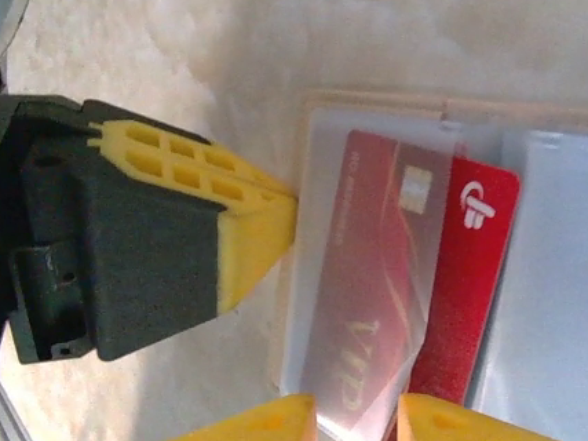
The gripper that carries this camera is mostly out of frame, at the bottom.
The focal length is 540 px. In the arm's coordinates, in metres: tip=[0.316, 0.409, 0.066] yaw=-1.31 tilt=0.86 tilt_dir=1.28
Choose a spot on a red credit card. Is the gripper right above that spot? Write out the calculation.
Red credit card: at (484, 190)
Where the gripper would land: (513, 354)
Offset right in the picture: about -0.003 m
Offset up in the picture: about 0.040 m
Picture right, in the arm's axes = (cos(yaw), sin(yaw)) = (cos(-1.31), sin(-1.31)) = (0.258, -0.966)
Picture up, in the arm's axes = (-sin(yaw), cos(yaw)) = (0.966, 0.258)
Move = offset right * picture right + offset up * picture up = -0.003 * (0.258, -0.966) + 0.040 * (0.966, 0.258) = (0.038, 0.013) m
Target = tip + move = (0.316, 0.409) + (0.038, 0.013) = (0.354, 0.422) m
Length of the move = sqrt(0.038^2 + 0.013^2) = 0.040 m
Lined up (within 0.02 m)? 0.040 >= 0.02, so no
